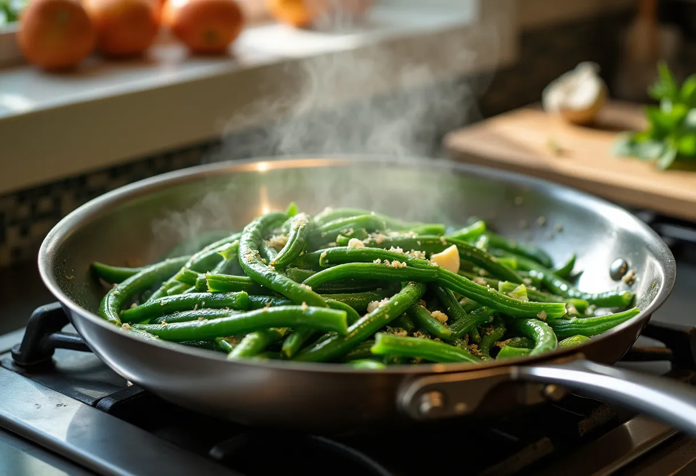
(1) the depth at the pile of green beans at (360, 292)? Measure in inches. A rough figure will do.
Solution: It's roughly 21in from the lens.
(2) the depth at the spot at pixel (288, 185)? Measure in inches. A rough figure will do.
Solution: It's roughly 26in from the lens.
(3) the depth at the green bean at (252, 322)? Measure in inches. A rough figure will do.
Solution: It's roughly 20in from the lens.
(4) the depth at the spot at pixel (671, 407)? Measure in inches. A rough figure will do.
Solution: It's roughly 17in from the lens.
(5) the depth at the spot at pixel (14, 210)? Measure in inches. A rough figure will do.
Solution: It's roughly 28in from the lens.
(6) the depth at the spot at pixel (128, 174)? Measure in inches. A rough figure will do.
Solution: It's roughly 31in from the lens.
